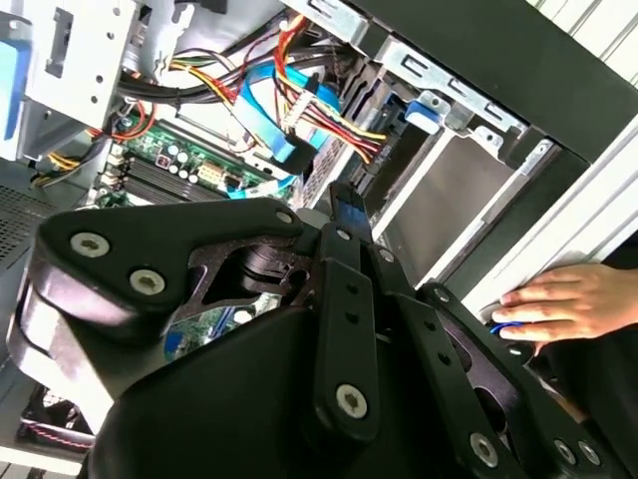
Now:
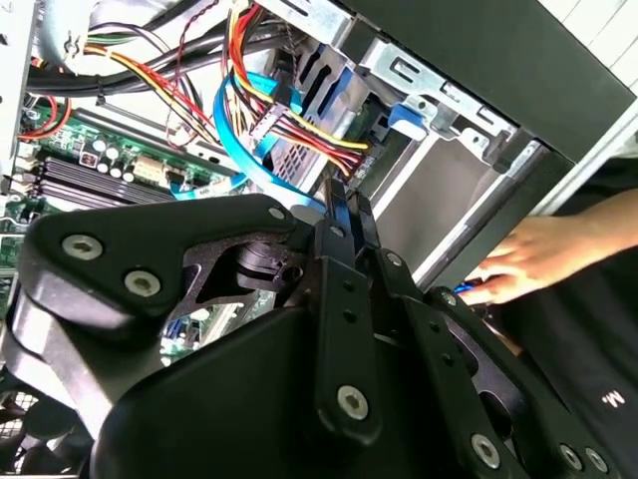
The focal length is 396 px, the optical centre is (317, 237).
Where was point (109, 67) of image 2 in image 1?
[187, 82]
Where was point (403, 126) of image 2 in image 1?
[417, 119]
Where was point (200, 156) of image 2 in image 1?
[256, 166]
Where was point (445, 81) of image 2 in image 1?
[452, 77]
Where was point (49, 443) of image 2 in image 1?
hidden
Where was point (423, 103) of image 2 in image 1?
[436, 100]
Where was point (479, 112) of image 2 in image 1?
[487, 107]
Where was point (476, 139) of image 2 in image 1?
[489, 137]
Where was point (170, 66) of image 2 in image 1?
[235, 81]
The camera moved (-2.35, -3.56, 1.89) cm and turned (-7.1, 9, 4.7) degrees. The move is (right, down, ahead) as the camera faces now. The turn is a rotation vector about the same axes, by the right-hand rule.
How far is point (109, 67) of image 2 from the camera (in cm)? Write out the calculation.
In image 1: (187, 82)
Lens distortion: small
Without the rotation = (187, 82) rotated by (7.1, -9, -4.7) degrees = (87, 24)
Parallax in y = 24 − 67 = -43 px
Pixels from centre = 24 − 237 = -213 px
Depth = (focal length × move down − pixels from centre × move ahead) / parallax = (396 × (-3.56) − (-213) × 1.89) / (-43) = (-1409.76 − (-402.57)) / (-43) = -1007.19 / (-43) = 23.4 cm
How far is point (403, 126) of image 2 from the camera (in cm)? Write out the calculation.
In image 1: (417, 119)
Lens distortion: small
Without the rotation = (417, 119) rotated by (7.1, -9, -4.7) degrees = (344, 61)
Parallax in y = 61 − 126 = -65 px
Pixels from centre = 61 − 237 = -176 px
Depth = (focal length × move down − pixels from centre × move ahead) / parallax = (396 × (-3.56) − (-176) × 1.89) / (-65) = (-1409.76 − (-332.64)) / (-65) = -1077.12 / (-65) = 16.6 cm
